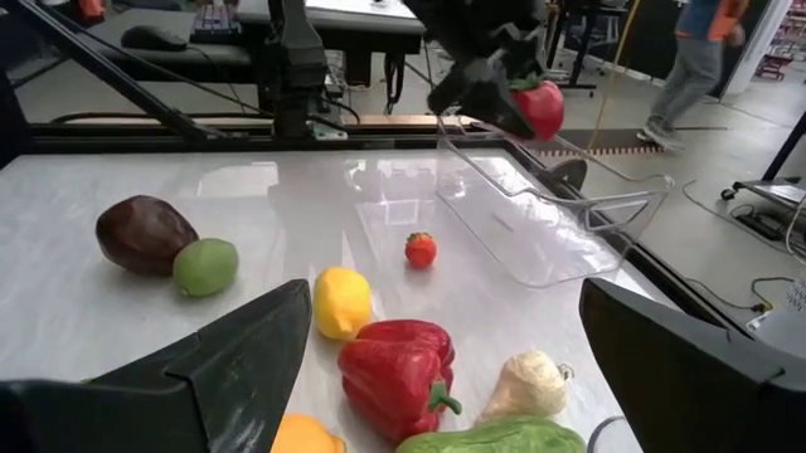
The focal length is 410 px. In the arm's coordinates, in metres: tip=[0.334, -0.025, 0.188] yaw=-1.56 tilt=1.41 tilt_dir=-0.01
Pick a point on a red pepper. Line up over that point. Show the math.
Red pepper: pixel (397, 365)
Going straight down, the gripper lands: below the image
Error right in the image ≈ -0.005 m
Error up in the image ≈ 0.091 m
Image right, in the arm's axes = (cos(yaw), sin(yaw)) = (cos(-1.56), sin(-1.56)) = (0.011, -1.000)
Image up, in the arm's axes = (-sin(yaw), cos(yaw)) = (1.000, 0.011)
Move = error right × image right + error up × image up = -0.005 × (0.011, -1.000) + 0.091 × (1.000, 0.011) = (0.091, 0.006) m
New position = tip + move = (0.334, -0.025) + (0.091, 0.006) = (0.425, -0.019) m
Length of the move = √(0.091² + 0.006²) = 0.091 m
Lined up before the move (within 0.02 m)? 0.091 ≥ 0.02, so no
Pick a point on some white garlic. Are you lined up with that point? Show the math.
White garlic: pixel (529, 385)
Going straight down, the gripper lands: below the image
Error right in the image ≈ 0.087 m
Error up in the image ≈ 0.104 m
Image right, in the arm's axes = (cos(yaw), sin(yaw)) = (cos(-1.56), sin(-1.56)) = (0.011, -1.000)
Image up, in the arm's axes = (-sin(yaw), cos(yaw)) = (1.000, 0.011)
Move = error right × image right + error up × image up = 0.087 × (0.011, -1.000) + 0.104 × (1.000, 0.011) = (0.105, -0.086) m
New position = tip + move = (0.334, -0.025) + (0.105, -0.086) = (0.439, -0.111) m
Length of the move = √(0.105² + (-0.086)²) = 0.136 m
Lined up (within 0.02 m)? 0.136 ≥ 0.02, so no
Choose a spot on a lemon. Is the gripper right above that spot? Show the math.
Lemon: pixel (340, 302)
Going straight down, the gripper lands: below the image
Error right in the image ≈ -0.050 m
Error up in the image ≈ 0.167 m
Image right, in the arm's axes = (cos(yaw), sin(yaw)) = (cos(-1.56), sin(-1.56)) = (0.011, -1.000)
Image up, in the arm's axes = (-sin(yaw), cos(yaw)) = (1.000, 0.011)
Move = error right × image right + error up × image up = -0.050 × (0.011, -1.000) + 0.167 × (1.000, 0.011) = (0.166, 0.052) m
New position = tip + move = (0.334, -0.025) + (0.166, 0.052) = (0.500, 0.027) m
Length of the move = √(0.166² + 0.052²) = 0.174 m
Lined up (within 0.02 m)? 0.174 ≥ 0.02, so no
